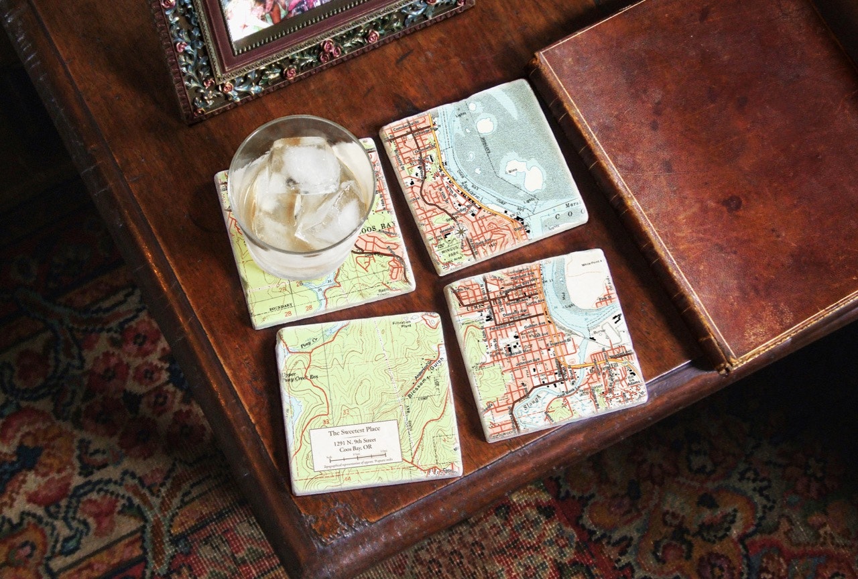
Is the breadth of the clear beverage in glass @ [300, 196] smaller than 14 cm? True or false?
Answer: true
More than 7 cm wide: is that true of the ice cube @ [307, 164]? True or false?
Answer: false
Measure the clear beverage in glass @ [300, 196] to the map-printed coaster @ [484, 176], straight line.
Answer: approx. 12.1 cm
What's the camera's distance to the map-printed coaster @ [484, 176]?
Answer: approx. 68.3 cm
